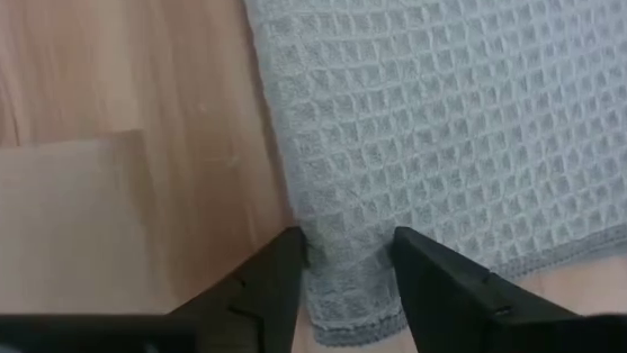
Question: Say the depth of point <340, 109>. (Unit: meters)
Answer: 0.103 m

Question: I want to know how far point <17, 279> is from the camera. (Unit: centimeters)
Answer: 9.1 cm

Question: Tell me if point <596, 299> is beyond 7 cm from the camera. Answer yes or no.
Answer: Yes

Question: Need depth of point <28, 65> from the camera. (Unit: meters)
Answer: 0.091 m

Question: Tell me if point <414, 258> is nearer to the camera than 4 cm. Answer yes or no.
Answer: No

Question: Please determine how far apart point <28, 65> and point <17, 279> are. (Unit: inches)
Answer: 2.1 in

